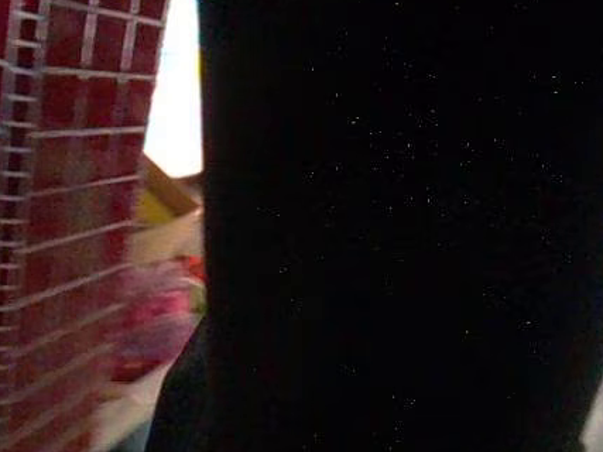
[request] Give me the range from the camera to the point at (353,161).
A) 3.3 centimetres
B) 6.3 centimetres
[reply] B
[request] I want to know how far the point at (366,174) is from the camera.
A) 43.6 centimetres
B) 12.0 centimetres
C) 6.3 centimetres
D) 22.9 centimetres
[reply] C
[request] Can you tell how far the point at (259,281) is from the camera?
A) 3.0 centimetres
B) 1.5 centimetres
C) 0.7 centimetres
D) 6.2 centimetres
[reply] D
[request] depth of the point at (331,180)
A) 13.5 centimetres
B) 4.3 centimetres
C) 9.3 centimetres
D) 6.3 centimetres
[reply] D
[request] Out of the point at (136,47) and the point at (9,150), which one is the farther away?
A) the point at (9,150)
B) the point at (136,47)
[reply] B
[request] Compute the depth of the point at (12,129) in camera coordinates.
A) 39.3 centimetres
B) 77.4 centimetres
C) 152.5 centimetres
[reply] A
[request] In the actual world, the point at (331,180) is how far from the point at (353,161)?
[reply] 0.3 centimetres
